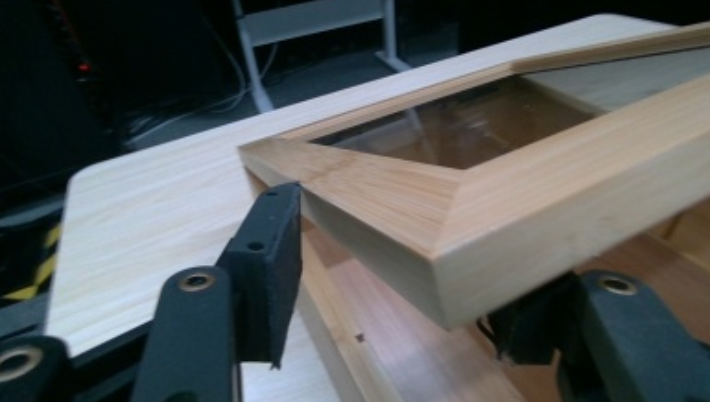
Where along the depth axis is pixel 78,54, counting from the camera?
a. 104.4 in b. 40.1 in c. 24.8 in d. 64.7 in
d.
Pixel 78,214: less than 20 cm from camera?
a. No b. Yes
a.
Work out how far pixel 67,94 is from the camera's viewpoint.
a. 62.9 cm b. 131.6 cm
b.
